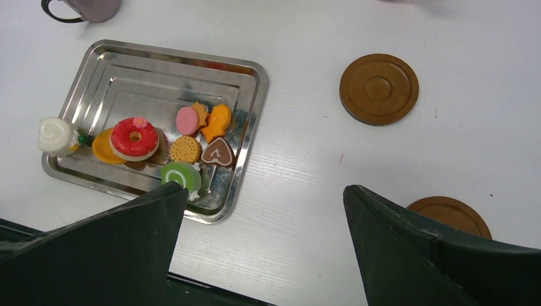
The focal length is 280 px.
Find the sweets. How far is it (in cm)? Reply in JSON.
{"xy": [185, 148], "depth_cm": 41.9}
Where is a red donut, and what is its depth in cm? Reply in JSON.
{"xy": [134, 138], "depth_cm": 42.0}
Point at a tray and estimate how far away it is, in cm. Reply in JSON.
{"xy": [96, 69], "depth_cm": 49.8}
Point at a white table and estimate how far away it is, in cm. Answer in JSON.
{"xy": [306, 38], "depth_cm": 44.2}
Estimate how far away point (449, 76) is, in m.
0.39
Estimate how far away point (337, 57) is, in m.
0.43
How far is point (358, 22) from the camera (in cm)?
43.3
